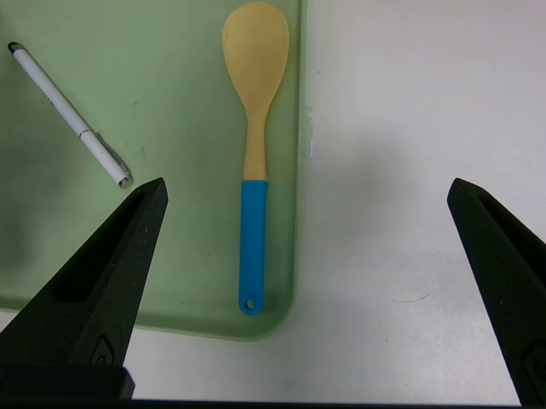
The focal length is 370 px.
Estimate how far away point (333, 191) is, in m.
0.221
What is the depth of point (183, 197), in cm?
24.0
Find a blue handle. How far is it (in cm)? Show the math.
Position in the image: (255, 188)
Endpoints: (249, 315), (254, 181)
Size in the image = √((254 − 249)² + (315 − 181)²) = 134 px
True size ≈ 7.6 cm
Distance from the camera = focal length × true size / size in the image = 370 × 7.6 / 134 = 21.0 cm
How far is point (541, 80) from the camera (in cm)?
20.0
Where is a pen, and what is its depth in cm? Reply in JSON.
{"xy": [108, 162], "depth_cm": 24.2}
